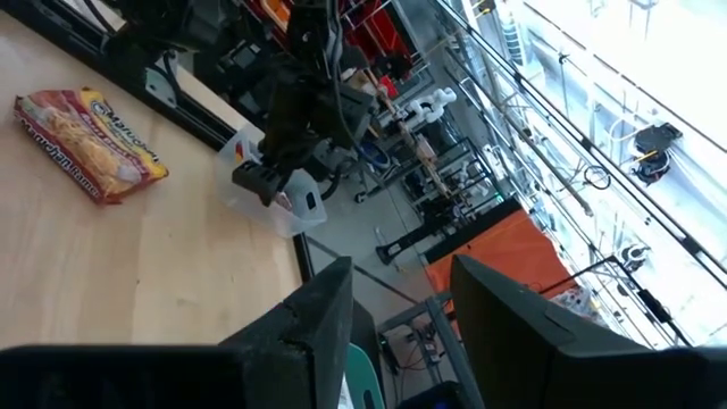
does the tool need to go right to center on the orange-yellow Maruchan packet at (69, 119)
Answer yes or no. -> no
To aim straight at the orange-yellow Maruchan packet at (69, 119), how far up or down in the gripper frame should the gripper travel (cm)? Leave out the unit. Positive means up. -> +0.9
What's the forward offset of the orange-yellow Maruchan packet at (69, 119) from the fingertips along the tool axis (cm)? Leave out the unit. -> 27.5
